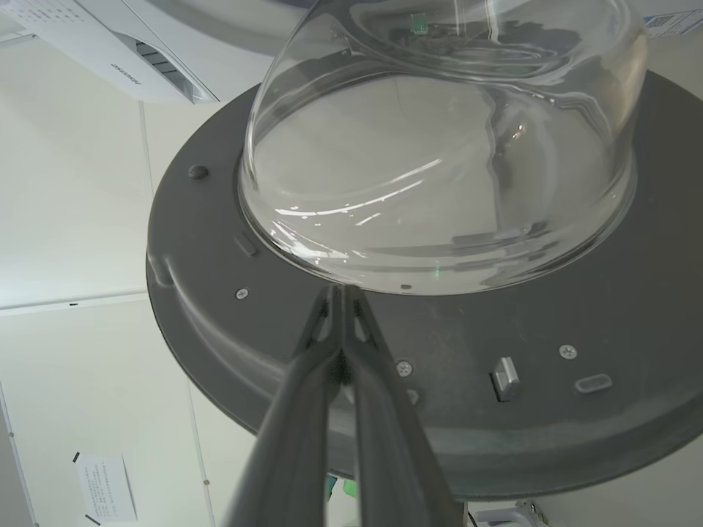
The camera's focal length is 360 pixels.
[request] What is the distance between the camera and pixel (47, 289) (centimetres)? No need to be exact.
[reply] 85 centimetres
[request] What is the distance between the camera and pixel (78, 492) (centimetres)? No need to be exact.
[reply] 89 centimetres
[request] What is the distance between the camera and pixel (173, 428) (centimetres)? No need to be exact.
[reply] 89 centimetres
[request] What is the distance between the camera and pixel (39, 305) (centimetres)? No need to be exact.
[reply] 85 centimetres
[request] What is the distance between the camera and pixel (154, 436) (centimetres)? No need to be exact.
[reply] 88 centimetres
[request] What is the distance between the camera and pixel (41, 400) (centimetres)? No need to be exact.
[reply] 87 centimetres
